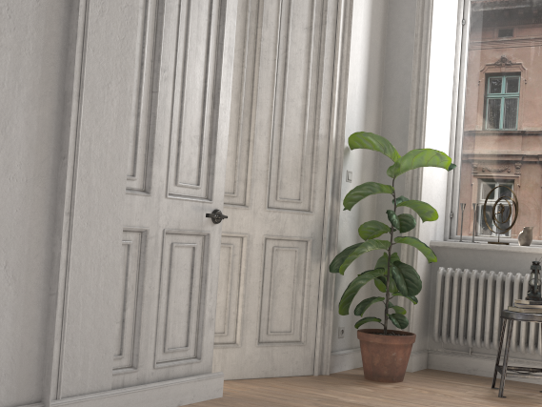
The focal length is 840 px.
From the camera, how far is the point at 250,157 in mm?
5288

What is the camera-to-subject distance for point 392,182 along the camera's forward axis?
558cm

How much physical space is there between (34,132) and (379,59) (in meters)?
3.20

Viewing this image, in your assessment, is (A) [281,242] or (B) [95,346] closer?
(B) [95,346]

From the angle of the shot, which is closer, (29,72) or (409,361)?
(29,72)

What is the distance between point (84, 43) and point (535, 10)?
3686mm

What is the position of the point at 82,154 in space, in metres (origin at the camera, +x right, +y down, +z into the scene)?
(-0.83, -0.21, 3.81)

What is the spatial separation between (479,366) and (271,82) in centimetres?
249

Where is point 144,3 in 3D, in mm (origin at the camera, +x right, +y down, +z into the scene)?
(-607, -965, 4159)

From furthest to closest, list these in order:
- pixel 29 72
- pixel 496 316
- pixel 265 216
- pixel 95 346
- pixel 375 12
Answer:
pixel 375 12, pixel 496 316, pixel 265 216, pixel 95 346, pixel 29 72

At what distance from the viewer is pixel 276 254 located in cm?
541

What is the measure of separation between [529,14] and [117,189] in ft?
11.9

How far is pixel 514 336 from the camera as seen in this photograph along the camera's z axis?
5.62m

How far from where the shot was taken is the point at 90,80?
3.84m

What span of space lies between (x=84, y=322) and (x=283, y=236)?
1.83 meters

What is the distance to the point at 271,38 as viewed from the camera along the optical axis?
5353mm

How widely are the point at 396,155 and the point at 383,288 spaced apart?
928 millimetres

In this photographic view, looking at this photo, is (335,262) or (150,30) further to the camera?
(335,262)

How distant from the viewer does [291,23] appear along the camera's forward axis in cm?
545

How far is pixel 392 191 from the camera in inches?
220

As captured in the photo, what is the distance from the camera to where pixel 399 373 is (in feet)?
17.8

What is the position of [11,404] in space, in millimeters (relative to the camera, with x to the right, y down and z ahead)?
(-1052, 821, 3544)

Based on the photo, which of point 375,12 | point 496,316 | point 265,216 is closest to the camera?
point 265,216
